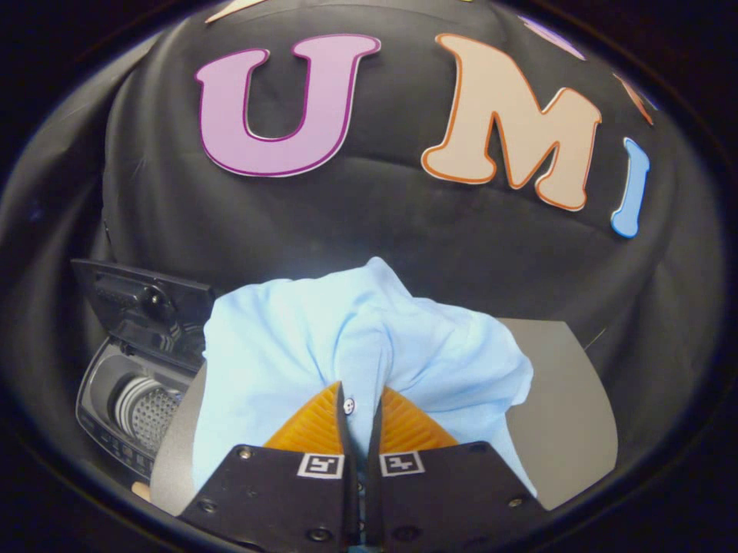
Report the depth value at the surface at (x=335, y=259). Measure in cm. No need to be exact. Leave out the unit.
41

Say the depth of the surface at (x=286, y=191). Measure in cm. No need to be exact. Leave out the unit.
34

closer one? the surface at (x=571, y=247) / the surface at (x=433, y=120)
surface at (x=433, y=120)

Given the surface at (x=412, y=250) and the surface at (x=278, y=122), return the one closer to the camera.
surface at (x=278, y=122)

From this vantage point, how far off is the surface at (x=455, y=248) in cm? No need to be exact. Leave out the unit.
38

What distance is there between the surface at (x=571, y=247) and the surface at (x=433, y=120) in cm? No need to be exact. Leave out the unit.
36

